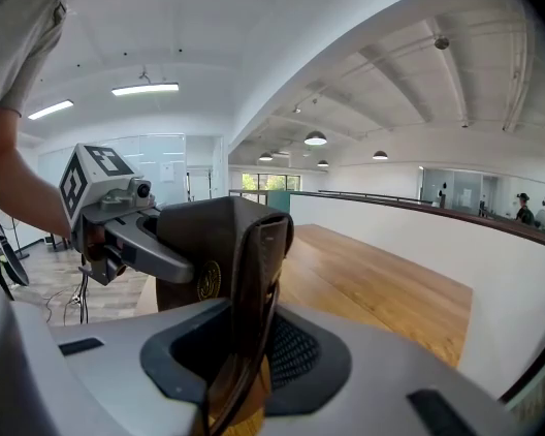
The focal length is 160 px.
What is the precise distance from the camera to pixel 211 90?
302.4 centimetres

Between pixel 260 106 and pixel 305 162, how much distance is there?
5.05m

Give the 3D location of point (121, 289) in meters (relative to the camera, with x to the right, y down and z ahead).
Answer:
(-1.730, 0.838, 1.218)

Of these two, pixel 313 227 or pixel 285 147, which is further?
pixel 285 147

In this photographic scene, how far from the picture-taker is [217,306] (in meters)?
0.08

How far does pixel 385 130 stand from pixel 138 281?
820.5cm

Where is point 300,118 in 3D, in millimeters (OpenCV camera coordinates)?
(1006, -3325, 4752)

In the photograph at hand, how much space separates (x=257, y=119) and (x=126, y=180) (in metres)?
2.68

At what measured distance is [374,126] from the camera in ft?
16.07

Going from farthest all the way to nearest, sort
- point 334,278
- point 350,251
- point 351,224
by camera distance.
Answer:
1. point 351,224
2. point 350,251
3. point 334,278

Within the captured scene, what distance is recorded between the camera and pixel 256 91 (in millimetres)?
2062

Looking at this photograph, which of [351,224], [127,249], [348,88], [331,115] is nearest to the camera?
[127,249]

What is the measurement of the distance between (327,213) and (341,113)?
5.09 meters

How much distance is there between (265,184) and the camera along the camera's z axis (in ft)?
20.61

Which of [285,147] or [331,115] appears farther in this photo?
[285,147]

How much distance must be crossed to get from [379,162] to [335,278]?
7.07 metres

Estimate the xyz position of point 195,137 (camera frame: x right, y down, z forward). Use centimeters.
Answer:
(-197.9, -213.8, 355.9)

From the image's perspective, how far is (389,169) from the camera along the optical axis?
535.6 cm

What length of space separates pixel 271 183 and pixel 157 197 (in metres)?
4.31

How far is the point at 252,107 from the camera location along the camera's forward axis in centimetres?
225.9

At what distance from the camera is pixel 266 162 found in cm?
613.7

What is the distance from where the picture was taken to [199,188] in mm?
5348

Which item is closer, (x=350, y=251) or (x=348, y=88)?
(x=350, y=251)
